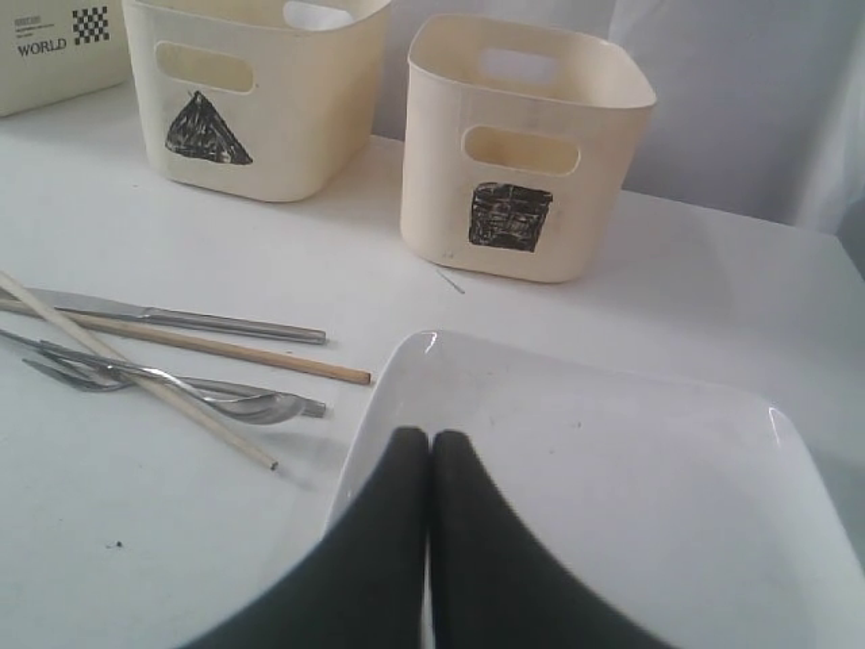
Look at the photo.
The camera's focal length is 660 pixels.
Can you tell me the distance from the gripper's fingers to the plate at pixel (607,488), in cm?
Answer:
26.0
